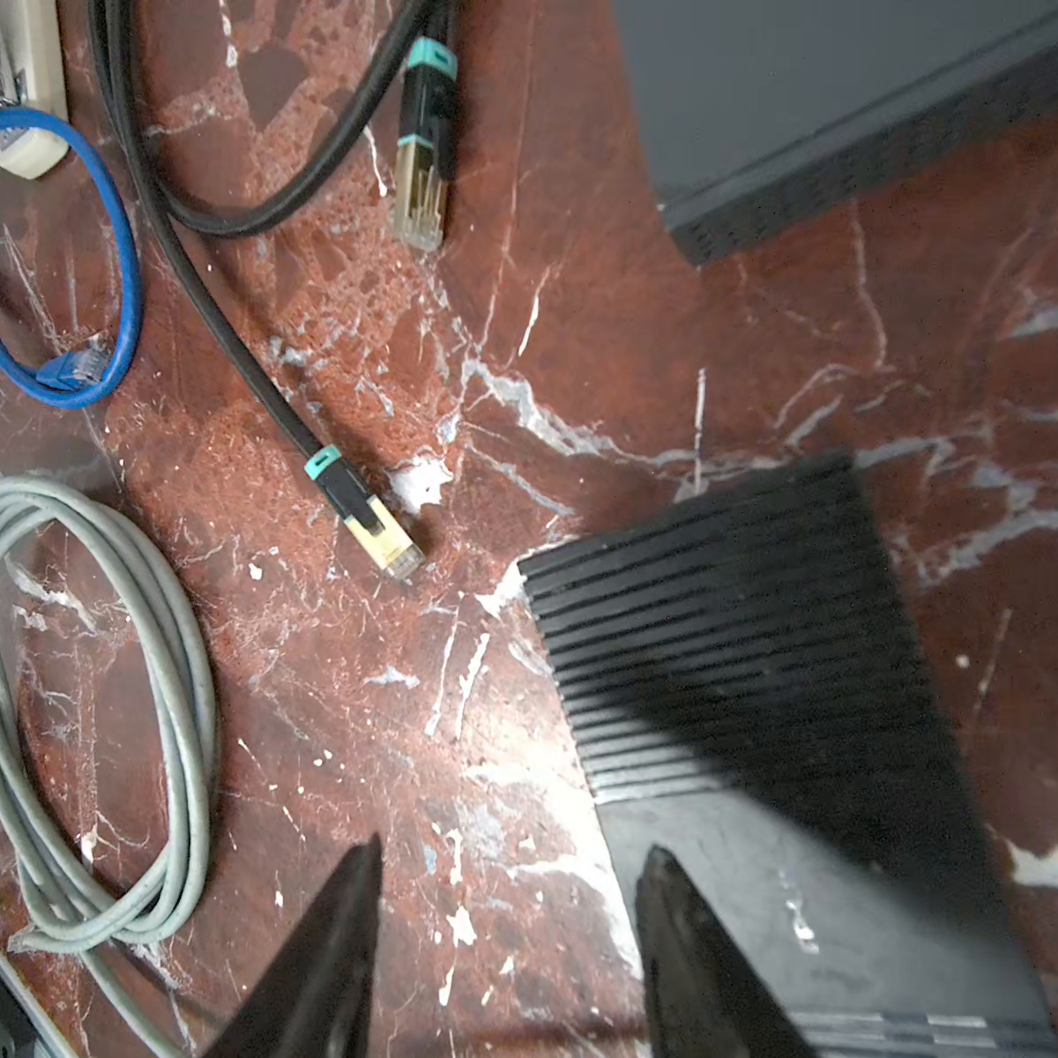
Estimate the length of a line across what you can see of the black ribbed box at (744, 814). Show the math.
Real size ≈ 6.5 cm
Edge pixels: (610, 856), (956, 749)
Size in the image = √((956 - 610)² + (856 - 749)²) = 362 px
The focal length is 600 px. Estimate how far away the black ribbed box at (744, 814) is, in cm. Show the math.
Depth = focal length × real size / size in the image = 600 × 6.5 / 362 = 10.8 cm
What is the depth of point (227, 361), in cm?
20.9
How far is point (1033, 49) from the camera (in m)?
0.08
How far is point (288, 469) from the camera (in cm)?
19.9
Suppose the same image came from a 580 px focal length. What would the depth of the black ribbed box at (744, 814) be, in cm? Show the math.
Depth = focal length × real size / size in the image = 580 × 6.5 / 362 = 10.4 cm
